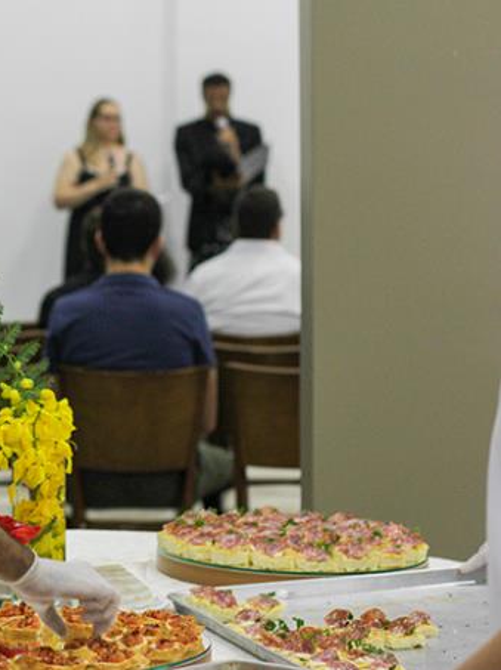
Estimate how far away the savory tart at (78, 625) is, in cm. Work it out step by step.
Opposite edges: (75, 607), (75, 640)
Real size ≈ 5.0 cm
Size in pixels = 640 − 607 = 33 px
Focal length ≈ 2300 px
Depth = focal length × real size / size in pixels = 2300 × 5.0 / 33 = 348.5 cm
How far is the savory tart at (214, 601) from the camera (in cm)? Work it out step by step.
Opposite edges: (193, 587), (237, 612)
Real size ≈ 8.1 cm
Size in pixels = √((237 − 193)² + (612 − 587)²) = 51 px
Depth = focal length × real size / size in pixels = 2300 × 8.1 / 51 = 365.3 cm
